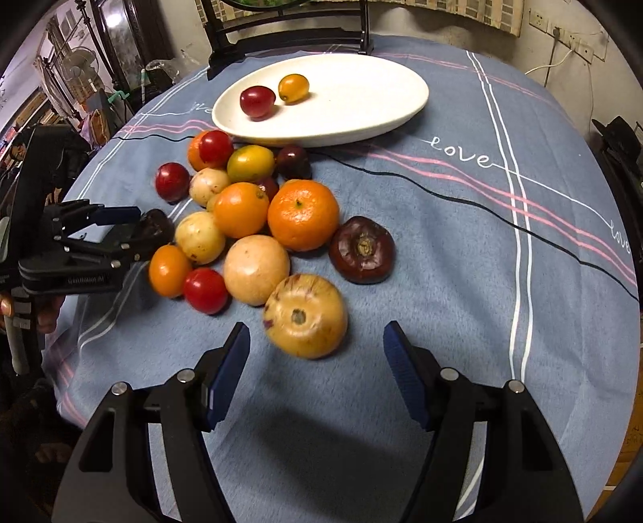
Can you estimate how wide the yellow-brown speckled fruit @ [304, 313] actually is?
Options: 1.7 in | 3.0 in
1.7 in
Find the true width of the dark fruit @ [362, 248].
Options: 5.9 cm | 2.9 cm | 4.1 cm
4.1 cm
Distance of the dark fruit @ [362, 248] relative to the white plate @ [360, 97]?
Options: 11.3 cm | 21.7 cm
21.7 cm
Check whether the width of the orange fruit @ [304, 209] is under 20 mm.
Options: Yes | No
No
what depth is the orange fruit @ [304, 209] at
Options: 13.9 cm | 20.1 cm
13.9 cm
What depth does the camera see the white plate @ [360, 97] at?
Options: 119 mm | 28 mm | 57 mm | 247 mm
247 mm
